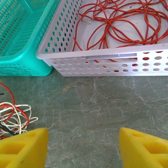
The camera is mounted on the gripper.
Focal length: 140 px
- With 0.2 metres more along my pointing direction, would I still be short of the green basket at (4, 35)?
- Yep
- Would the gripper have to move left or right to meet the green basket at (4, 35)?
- Left
